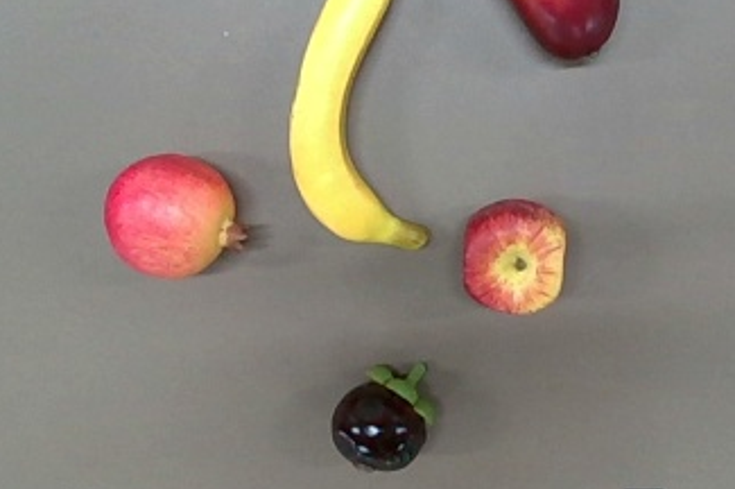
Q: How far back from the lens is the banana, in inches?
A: Roughly 21.2 inches from the viewpoint.
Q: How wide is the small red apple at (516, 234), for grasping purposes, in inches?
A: I'd say 2.3 inches.
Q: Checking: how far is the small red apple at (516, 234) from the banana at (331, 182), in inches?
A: Estimated: 4.7 inches.
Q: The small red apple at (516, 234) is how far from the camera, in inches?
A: 20.1 inches.
